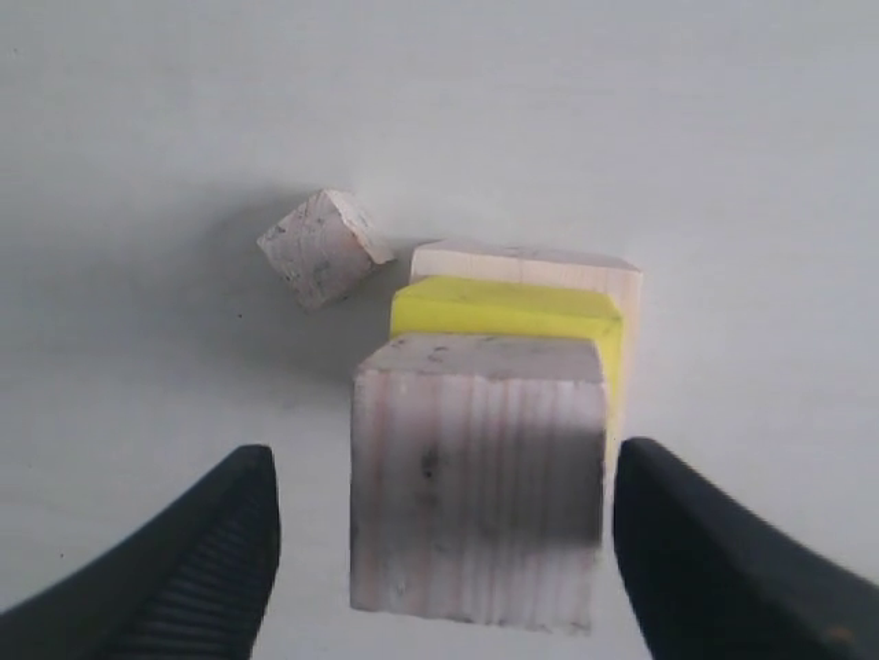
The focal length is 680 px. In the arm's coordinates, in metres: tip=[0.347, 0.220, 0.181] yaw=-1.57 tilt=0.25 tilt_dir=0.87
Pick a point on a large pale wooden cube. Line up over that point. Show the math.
Large pale wooden cube: at (477, 429)
Where the gripper would land: (447, 485)
Gap right in the picture ≈ 0.005 m
Gap up in the picture ≈ 0.011 m
Picture right, in the arm's axes = (cos(yaw), sin(yaw)) = (cos(-1.57), sin(-1.57)) = (0.001, -1.000)
Picture up, in the arm's axes = (-sin(yaw), cos(yaw)) = (1.000, 0.001)
Move = gap right × picture right + gap up × picture up = 0.005 × (0.001, -1.000) + 0.011 × (1.000, 0.001) = (0.011, -0.005) m
New position = tip + move = (0.347, 0.220) + (0.011, -0.005) = (0.358, 0.215) m
Distance to move = √(0.011² + (-0.005)²) = 0.012 m
Lined up before moving (within 0.02 m)? 0.012 < 0.02, so yes
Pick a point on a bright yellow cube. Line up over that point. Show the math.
Bright yellow cube: at (456, 305)
Where the gripper would land: (447, 485)
Gap right in the picture ≈ -0.008 m
Gap up in the picture ≈ 0.021 m
Picture right, in the arm's axes = (cos(yaw), sin(yaw)) = (cos(-1.57), sin(-1.57)) = (0.001, -1.000)
Picture up, in the arm's axes = (-sin(yaw), cos(yaw)) = (1.000, 0.001)
Move = gap right × picture right + gap up × picture up = -0.008 × (0.001, -1.000) + 0.021 × (1.000, 0.001) = (0.021, 0.008) m
New position = tip + move = (0.347, 0.220) + (0.021, 0.008) = (0.368, 0.228) m
Distance to move = √(0.021² + 0.008²) = 0.022 m
Lined up before moving (within 0.02 m)? 0.022 ≥ 0.02, so no
